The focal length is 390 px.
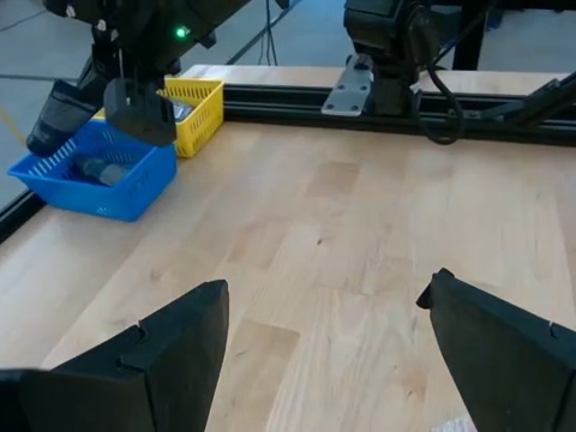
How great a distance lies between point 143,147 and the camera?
46.7 cm

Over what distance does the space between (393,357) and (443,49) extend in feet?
1.113

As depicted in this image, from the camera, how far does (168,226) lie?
1.309 feet

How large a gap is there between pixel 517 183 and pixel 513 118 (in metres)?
0.082

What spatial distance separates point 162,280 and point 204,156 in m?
0.191

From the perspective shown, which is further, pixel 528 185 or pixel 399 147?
pixel 399 147

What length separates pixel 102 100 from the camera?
0.348 meters

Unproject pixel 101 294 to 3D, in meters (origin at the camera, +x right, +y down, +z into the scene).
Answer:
(-0.166, 0.070, 0.345)

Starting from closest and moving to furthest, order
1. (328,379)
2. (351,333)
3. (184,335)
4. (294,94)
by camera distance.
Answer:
(184,335)
(328,379)
(351,333)
(294,94)

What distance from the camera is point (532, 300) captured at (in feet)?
0.928

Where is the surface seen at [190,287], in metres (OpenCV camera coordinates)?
(-0.085, 0.062, 0.337)

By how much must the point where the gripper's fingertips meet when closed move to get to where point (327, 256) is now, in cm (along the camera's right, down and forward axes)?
(2.3, 1.5, 23.3)

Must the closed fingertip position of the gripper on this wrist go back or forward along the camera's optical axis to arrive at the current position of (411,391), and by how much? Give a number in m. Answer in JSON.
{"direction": "forward", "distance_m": 0.139}

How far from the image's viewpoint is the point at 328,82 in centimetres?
57.6

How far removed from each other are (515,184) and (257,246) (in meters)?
0.257

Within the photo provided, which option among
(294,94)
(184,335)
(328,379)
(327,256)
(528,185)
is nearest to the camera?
(184,335)

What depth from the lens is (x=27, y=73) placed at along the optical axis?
340.9cm

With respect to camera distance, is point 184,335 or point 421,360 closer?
point 184,335

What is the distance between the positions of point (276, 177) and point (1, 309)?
28.9cm

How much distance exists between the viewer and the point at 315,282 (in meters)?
0.323

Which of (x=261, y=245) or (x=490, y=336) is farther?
(x=261, y=245)

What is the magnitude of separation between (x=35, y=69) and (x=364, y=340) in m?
4.172

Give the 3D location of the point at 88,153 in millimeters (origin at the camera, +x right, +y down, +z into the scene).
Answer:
(-253, -80, 492)

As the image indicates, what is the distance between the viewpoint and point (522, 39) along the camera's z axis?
8.368ft

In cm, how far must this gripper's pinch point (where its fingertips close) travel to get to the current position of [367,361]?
18.3

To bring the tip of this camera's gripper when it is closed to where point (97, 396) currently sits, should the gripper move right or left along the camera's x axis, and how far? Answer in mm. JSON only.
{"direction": "left", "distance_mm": 34}

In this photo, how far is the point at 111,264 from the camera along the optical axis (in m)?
0.371
